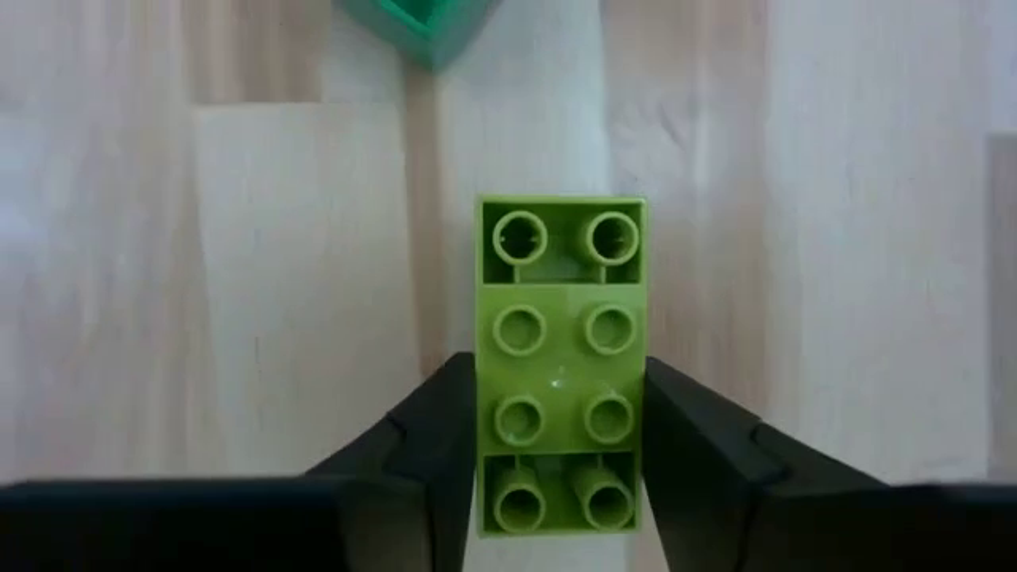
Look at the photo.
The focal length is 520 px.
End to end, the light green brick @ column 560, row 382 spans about 6.3 centimetres.
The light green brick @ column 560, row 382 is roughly 3.1 centimetres across.
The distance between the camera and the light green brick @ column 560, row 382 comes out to 9.5 centimetres.
